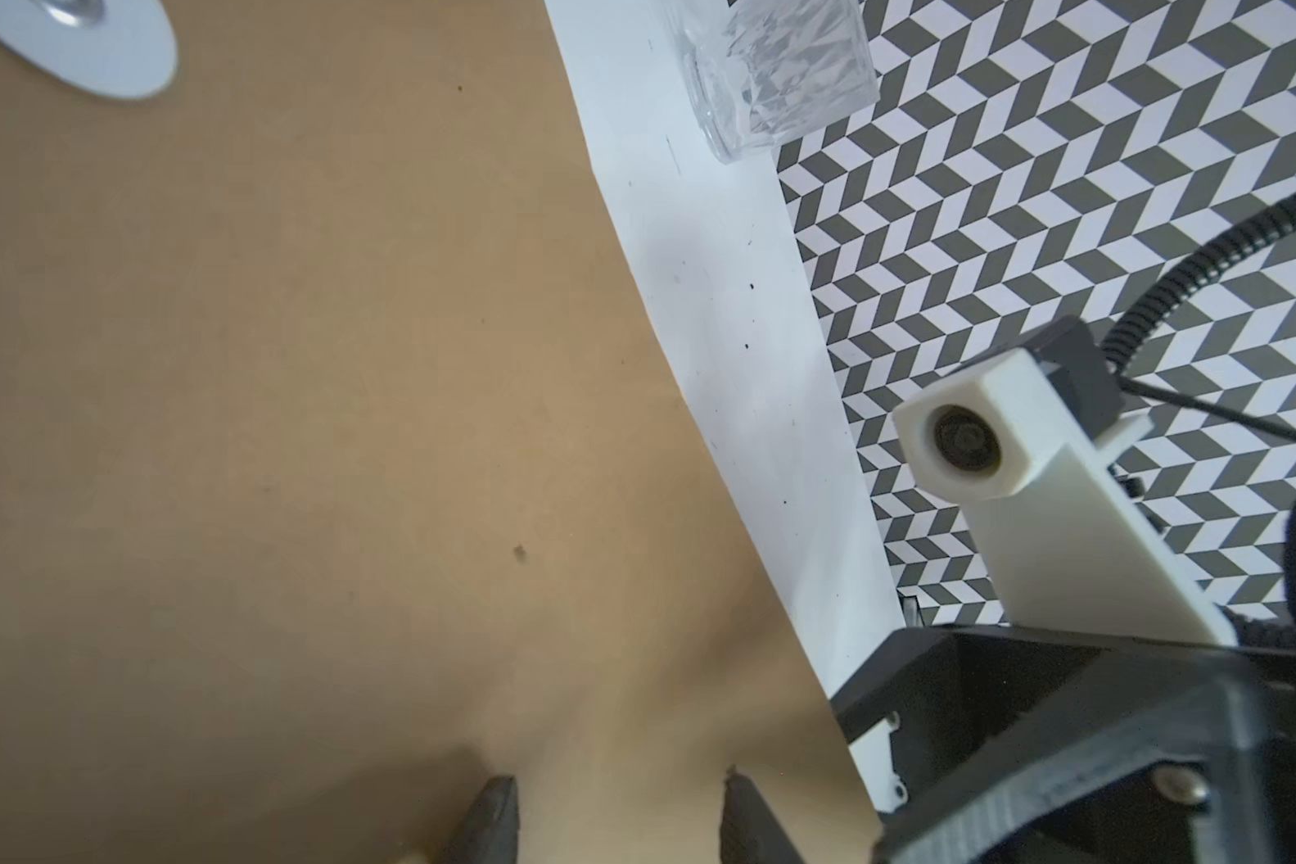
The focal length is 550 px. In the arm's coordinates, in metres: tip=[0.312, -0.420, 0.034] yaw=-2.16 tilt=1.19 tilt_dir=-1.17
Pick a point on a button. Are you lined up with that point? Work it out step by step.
Button: at (56, 4)
Spot straight below the gripper: (532, 787)
Gap right in the image ≈ -0.094 m
Gap up in the image ≈ 0.092 m
Image right, in the arm's axes = (cos(yaw), sin(yaw)) = (cos(-2.16), sin(-2.16)) = (-0.556, -0.831)
Image up, in the arm's axes = (-sin(yaw), cos(yaw)) = (0.831, -0.556)
Move = gap right * image right + gap up * image up = -0.094 * (-0.556, -0.831) + 0.092 * (0.831, -0.556) = (0.129, 0.027) m
Target = tip + move = (0.312, -0.420) + (0.129, 0.027) = (0.441, -0.393) m
Distance to move = sqrt(0.129^2 + 0.027^2) = 0.132 m
Lined up (within 0.02 m)? 0.132 >= 0.02, so no
